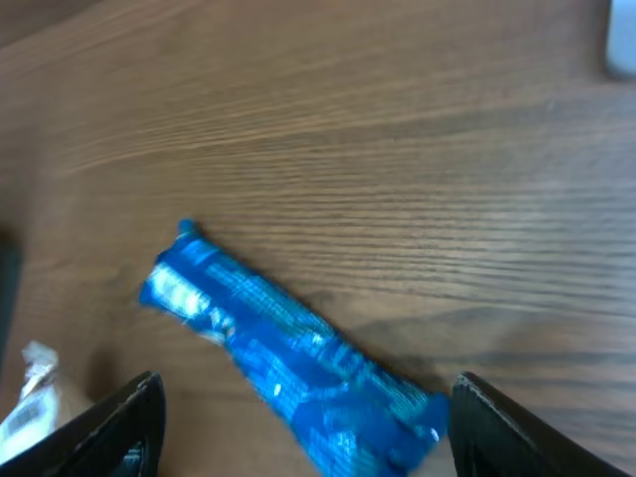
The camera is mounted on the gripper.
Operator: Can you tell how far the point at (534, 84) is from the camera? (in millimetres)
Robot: Approximately 200 mm.
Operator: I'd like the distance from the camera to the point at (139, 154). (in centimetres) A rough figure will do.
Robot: Looks like 34 cm.
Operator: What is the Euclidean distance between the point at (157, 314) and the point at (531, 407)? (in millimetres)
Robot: About 235 mm, straight-line.
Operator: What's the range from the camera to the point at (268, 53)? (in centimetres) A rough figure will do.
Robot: The point at (268, 53) sits about 29 cm away.
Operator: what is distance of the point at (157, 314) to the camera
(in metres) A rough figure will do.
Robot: About 0.30 m.
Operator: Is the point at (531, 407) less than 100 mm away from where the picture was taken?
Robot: no
